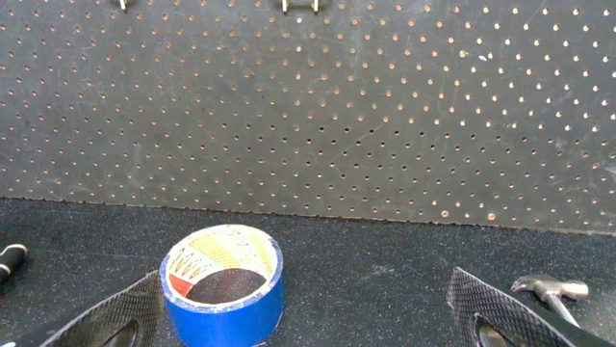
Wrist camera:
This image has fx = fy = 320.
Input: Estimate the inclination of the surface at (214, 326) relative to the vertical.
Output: 3 deg
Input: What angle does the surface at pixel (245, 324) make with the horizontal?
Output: 87 deg
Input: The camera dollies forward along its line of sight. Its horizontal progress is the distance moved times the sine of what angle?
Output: 58 deg
